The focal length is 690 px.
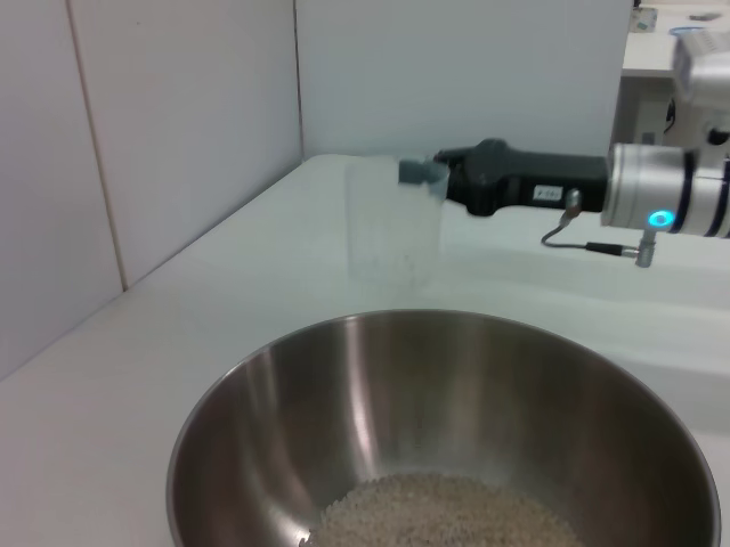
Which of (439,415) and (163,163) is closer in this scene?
(439,415)

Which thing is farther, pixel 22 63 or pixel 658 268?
pixel 658 268

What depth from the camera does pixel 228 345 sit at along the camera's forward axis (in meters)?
0.525

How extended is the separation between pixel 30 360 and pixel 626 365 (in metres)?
0.428

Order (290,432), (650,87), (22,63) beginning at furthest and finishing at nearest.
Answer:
(650,87), (22,63), (290,432)

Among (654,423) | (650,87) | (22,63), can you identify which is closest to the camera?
(654,423)

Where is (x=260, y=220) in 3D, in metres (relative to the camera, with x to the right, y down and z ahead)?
(-0.102, -0.059, 0.731)

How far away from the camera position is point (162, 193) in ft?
2.081

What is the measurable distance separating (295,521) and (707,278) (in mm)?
428

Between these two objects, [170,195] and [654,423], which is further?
[170,195]

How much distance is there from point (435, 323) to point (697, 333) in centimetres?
25.1

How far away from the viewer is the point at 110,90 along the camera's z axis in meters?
0.547

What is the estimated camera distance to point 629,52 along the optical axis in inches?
65.26

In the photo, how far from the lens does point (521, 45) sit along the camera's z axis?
81.7cm

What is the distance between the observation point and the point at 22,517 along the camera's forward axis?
0.381 m

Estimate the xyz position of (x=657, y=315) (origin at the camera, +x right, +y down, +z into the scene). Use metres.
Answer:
(0.235, 0.030, 0.548)

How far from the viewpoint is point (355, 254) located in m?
0.617

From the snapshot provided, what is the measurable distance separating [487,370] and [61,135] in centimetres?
34.6

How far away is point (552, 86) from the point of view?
833mm

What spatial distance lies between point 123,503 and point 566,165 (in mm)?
353

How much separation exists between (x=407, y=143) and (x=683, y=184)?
49.1 cm

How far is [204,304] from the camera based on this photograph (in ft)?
1.901

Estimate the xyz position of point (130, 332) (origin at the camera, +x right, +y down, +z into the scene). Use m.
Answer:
(-0.177, 0.044, 0.544)
